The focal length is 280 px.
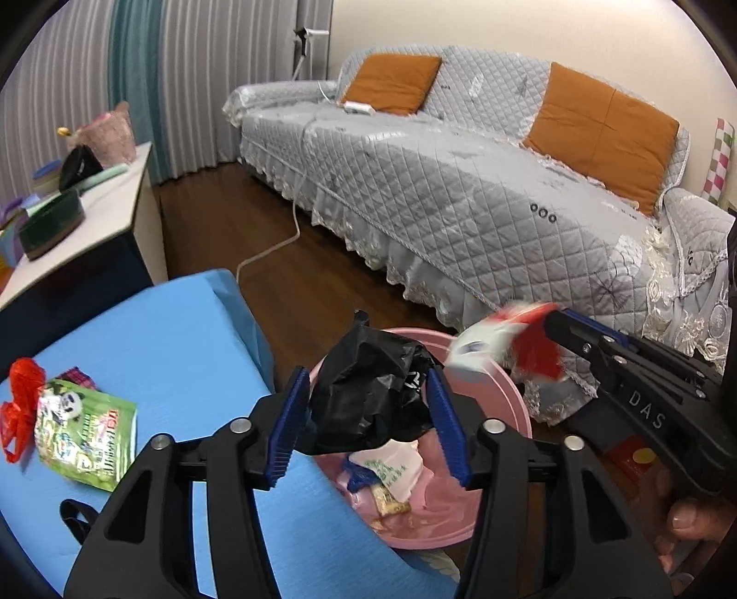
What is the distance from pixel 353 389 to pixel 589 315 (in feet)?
1.446

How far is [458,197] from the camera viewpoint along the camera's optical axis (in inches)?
19.10

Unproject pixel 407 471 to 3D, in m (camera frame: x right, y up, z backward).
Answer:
(0.064, -0.285, -0.409)

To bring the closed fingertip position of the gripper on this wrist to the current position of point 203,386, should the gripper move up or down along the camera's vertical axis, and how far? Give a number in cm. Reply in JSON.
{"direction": "down", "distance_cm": 4.5}

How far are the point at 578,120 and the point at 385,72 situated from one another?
964mm

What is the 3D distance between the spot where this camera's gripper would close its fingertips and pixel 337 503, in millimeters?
120

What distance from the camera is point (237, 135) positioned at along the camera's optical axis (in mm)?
1705

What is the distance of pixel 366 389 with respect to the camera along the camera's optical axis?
0.341 ft

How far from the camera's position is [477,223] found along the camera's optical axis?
0.471 m

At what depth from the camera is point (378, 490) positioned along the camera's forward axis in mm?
391

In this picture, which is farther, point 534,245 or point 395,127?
point 395,127

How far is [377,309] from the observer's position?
0.772 meters

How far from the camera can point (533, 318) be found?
0.481 feet

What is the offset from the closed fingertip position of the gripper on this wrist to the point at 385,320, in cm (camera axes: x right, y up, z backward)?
(4.4, -1.7, -61.4)

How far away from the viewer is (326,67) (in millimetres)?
1696

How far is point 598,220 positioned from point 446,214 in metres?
0.297

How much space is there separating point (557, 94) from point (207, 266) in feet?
4.438

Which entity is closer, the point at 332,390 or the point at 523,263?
the point at 332,390

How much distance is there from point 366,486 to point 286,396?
16.50 inches

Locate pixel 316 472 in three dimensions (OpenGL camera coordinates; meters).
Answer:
(-0.040, -0.129, -0.183)

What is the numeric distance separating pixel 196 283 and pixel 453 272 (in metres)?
0.470

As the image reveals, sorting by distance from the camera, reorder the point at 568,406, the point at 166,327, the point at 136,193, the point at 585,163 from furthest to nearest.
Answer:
the point at 585,163, the point at 568,406, the point at 136,193, the point at 166,327

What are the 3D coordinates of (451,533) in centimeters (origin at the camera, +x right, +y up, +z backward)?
(7.3, -20.7, -18.0)

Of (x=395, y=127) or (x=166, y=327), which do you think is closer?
(x=166, y=327)

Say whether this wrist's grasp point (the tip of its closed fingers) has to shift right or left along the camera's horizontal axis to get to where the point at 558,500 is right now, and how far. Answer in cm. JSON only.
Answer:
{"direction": "right", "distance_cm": 4.9}

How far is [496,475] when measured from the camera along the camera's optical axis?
54 millimetres

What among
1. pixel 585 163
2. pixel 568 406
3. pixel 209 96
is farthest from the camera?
pixel 209 96
